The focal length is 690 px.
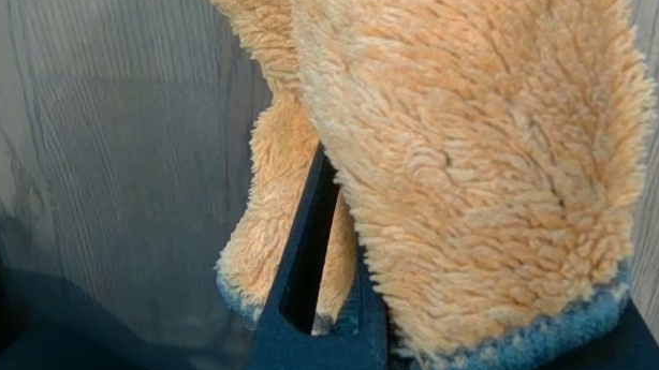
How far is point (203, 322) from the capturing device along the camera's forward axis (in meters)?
0.56

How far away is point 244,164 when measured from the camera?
0.49m

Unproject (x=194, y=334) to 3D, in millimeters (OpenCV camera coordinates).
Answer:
(-106, 116, 561)

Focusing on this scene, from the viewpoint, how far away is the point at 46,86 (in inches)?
18.94

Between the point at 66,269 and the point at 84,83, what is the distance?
0.513ft

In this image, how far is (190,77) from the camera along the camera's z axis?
46.6cm

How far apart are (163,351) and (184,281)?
0.07 m

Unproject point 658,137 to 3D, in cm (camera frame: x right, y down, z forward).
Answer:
(21.8, -3.2, 44.5)

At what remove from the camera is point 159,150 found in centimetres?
49.3

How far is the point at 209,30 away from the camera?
0.45m

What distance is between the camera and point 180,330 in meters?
0.56

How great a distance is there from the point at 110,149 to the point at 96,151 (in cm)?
1.0

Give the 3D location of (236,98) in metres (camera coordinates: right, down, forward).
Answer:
(-0.062, -0.060, 0.468)

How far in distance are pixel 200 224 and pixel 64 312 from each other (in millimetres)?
144

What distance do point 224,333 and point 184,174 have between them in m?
0.14

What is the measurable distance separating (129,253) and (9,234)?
3.67 inches

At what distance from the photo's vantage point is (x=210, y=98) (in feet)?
1.54

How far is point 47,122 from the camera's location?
49.4 centimetres
